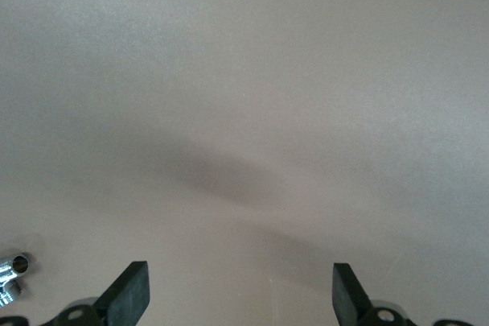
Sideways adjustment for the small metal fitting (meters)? 0.193 m left.
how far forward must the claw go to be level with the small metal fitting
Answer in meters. 0.089 m.
